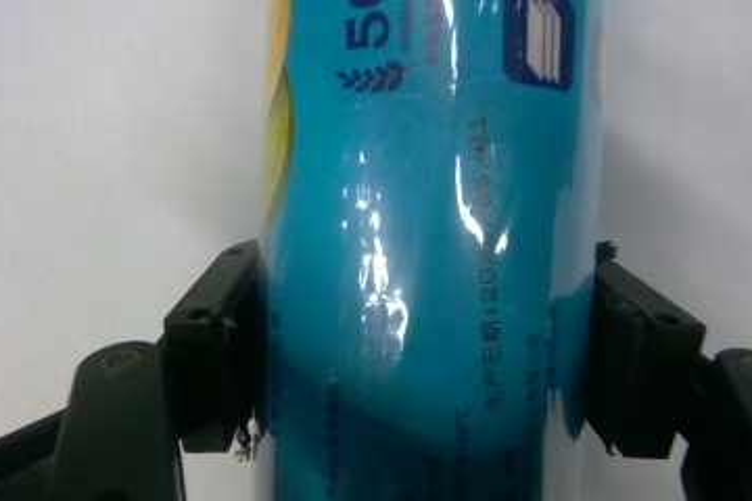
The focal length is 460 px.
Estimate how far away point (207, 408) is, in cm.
6.8
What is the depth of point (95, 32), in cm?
12.4
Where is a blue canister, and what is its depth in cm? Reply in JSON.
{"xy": [433, 159], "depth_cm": 5.1}
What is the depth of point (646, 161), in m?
0.12
